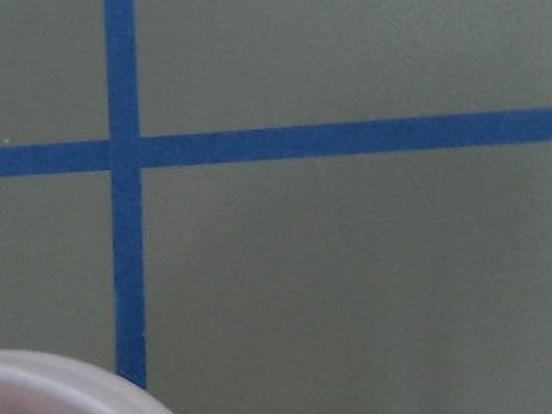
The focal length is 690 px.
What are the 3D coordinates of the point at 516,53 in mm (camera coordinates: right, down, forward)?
(71, -46, 219)

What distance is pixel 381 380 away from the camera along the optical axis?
0.21 meters

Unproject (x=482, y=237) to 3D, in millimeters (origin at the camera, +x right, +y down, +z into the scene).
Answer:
(61, 9, 216)

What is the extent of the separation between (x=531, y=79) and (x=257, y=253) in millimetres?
97

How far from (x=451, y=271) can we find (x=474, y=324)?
0.02m

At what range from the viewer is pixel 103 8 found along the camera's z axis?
22.4cm

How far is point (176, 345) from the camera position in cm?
21.7

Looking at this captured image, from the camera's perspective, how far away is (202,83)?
0.726ft

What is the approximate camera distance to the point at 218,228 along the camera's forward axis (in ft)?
0.72

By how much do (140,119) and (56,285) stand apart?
0.06 m

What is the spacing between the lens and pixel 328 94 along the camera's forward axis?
22.0 cm

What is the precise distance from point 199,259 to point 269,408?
0.05m

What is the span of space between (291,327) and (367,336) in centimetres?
2.3

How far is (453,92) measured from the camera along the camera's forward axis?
21.9 cm

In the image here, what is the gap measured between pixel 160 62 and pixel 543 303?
138mm

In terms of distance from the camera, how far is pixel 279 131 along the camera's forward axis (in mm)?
220

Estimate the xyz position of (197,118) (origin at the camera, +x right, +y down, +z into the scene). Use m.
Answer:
(-0.025, -0.028, 0.221)

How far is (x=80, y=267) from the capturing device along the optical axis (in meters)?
0.22
